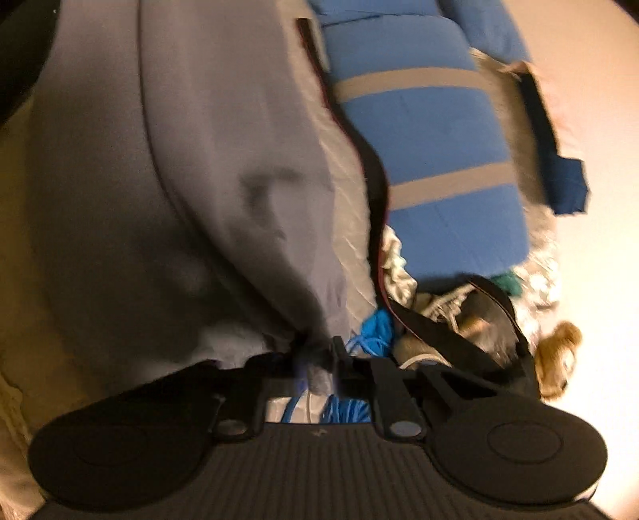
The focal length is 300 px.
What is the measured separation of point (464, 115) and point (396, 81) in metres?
0.15

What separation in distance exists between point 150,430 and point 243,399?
24 millimetres

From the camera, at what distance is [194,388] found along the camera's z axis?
70 millimetres

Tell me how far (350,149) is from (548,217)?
0.53m

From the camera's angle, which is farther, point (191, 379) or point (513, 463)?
point (191, 379)

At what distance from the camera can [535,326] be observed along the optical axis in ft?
1.66

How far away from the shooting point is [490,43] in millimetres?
512

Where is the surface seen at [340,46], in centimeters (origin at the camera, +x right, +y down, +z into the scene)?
(4.4, -44.5, 46.5)

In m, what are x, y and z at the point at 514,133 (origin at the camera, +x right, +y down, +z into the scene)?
(0.472, -0.328, 0.540)

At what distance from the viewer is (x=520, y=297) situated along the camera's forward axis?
0.53 m

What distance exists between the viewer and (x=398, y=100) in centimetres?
46.6

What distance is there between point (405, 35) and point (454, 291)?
1.694ft

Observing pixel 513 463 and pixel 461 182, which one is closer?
pixel 513 463

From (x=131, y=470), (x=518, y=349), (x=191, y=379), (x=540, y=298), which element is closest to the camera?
(x=131, y=470)

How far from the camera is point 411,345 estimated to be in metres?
0.42

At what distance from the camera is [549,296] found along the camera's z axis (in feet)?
1.92

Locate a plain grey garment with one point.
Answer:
[223, 168]

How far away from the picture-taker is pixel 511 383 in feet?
1.24
